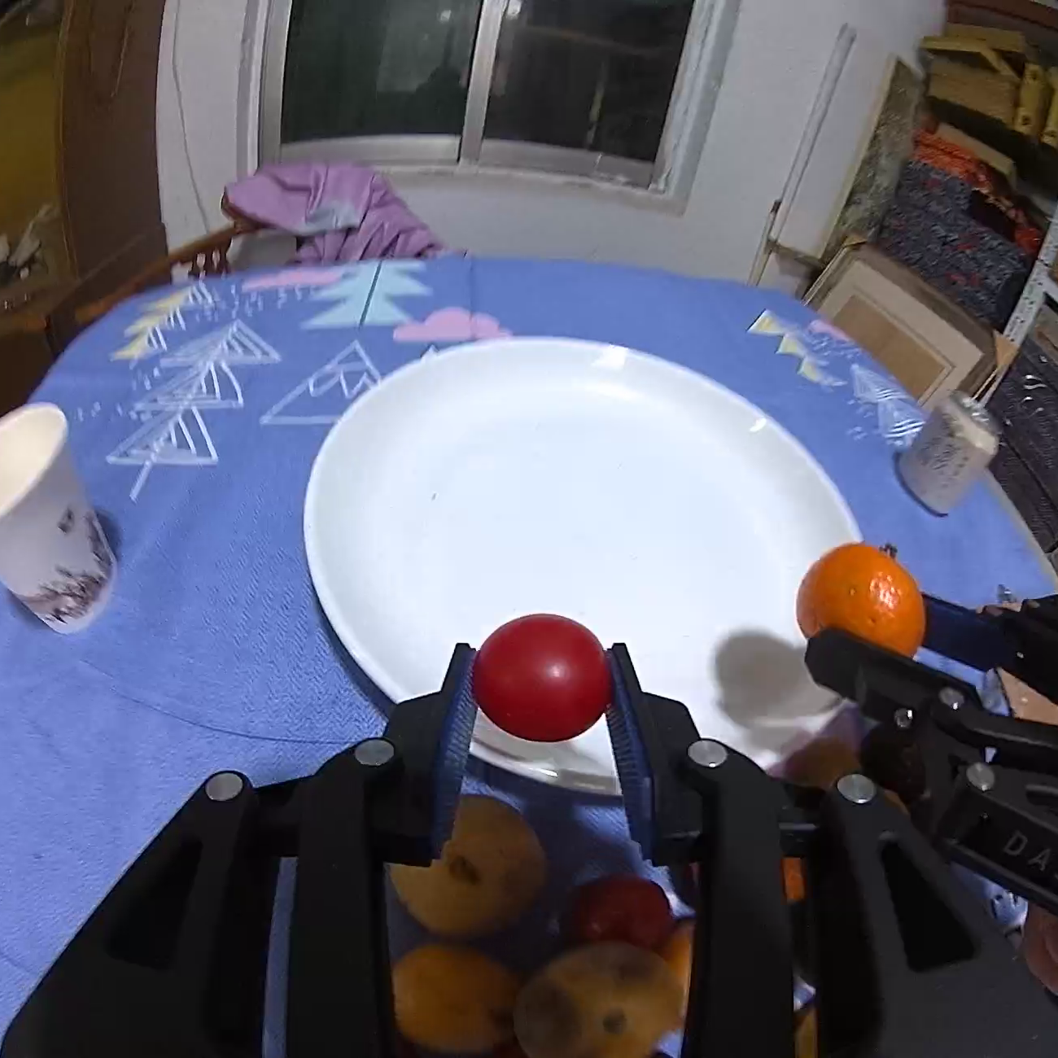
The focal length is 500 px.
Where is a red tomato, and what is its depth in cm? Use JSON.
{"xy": [539, 670], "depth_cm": 10.5}
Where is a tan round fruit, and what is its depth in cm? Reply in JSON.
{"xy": [489, 872], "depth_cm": 10.9}
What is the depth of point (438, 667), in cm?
16.5
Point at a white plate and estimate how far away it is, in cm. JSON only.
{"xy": [602, 487], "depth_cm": 25.3}
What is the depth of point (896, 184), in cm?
96.1
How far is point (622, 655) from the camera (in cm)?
11.2
